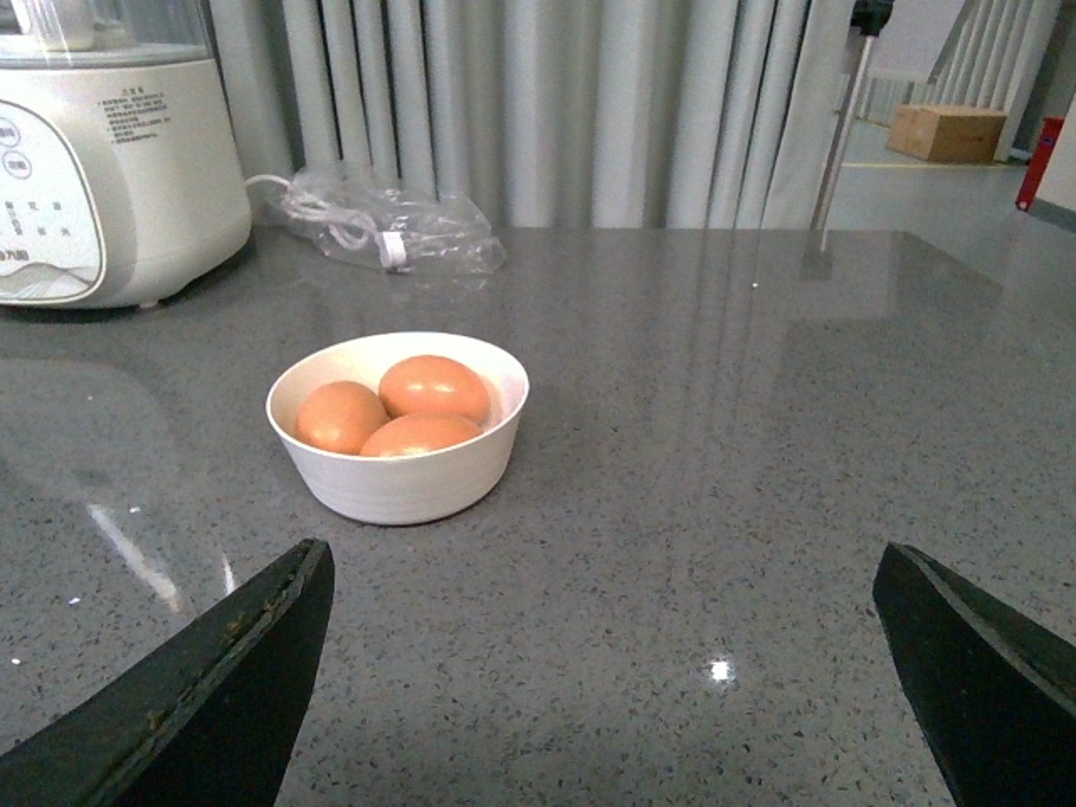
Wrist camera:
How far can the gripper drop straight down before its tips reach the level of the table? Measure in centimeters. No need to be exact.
12

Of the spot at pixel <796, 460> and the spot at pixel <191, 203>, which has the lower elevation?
spot at pixel <796, 460>

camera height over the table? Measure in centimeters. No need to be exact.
19

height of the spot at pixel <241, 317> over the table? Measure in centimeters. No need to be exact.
0

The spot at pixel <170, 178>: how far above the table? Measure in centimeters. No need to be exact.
10

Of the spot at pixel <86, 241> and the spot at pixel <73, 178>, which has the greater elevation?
spot at pixel <73, 178>

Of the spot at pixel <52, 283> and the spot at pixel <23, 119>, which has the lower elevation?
spot at pixel <52, 283>

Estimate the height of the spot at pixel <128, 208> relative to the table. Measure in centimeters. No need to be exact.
8

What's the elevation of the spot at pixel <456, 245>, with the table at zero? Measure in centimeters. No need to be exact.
2

